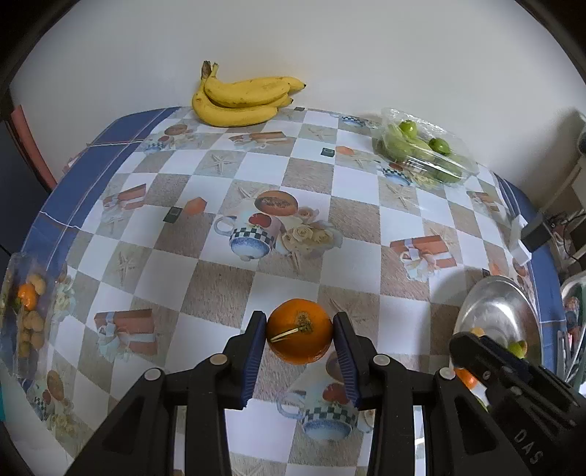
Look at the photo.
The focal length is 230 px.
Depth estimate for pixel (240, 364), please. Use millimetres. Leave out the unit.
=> 77
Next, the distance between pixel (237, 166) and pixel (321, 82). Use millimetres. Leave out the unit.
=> 263
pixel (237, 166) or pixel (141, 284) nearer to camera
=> pixel (141, 284)
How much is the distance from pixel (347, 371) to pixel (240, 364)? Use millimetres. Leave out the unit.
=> 43
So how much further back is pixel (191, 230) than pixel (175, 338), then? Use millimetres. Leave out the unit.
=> 57
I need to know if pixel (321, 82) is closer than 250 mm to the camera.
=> nope
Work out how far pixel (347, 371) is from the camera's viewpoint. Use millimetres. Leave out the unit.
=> 84
